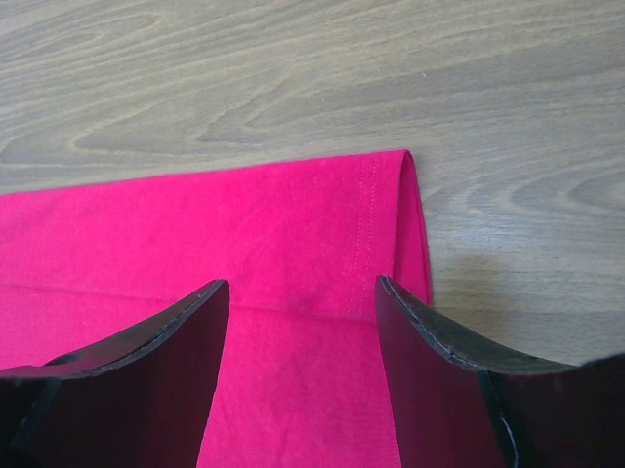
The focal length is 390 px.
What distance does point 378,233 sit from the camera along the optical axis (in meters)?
0.212

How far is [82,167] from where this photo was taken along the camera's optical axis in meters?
0.321

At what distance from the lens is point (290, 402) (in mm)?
228

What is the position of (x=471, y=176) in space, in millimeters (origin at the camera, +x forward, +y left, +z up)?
(205, -84, 32)

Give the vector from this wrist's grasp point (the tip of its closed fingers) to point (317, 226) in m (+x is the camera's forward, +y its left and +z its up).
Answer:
(0.078, -0.007, 0.025)

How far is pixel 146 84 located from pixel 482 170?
257 millimetres

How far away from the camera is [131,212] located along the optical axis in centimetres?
28.7

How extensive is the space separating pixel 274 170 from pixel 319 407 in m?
0.144

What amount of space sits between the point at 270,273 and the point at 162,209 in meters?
0.099

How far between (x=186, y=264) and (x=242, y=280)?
0.046 m

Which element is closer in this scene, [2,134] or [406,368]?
[406,368]

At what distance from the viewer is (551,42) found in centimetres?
19.7

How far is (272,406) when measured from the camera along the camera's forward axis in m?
0.232

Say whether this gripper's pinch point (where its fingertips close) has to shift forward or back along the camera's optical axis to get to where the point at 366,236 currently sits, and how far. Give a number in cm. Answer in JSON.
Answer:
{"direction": "forward", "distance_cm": 6.6}

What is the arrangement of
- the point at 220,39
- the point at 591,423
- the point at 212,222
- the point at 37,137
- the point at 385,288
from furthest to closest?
the point at 37,137 > the point at 220,39 > the point at 212,222 > the point at 385,288 > the point at 591,423

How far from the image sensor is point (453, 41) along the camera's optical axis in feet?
0.707

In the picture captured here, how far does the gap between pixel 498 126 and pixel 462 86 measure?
31 millimetres

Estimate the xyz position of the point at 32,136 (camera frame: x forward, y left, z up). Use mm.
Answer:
(351, 259, 93)

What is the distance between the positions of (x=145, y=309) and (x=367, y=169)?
186mm

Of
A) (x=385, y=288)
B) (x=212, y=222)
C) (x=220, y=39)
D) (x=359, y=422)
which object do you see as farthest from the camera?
(x=220, y=39)

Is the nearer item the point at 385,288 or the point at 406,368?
the point at 406,368

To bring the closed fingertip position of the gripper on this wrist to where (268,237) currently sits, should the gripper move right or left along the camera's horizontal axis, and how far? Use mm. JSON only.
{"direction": "left", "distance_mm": 23}

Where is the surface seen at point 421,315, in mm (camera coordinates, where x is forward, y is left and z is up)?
(102, -28, -21)

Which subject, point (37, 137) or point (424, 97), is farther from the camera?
point (37, 137)

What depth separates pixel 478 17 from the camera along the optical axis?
0.695 feet

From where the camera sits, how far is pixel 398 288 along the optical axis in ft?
0.420

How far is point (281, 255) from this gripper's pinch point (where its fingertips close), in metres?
0.087
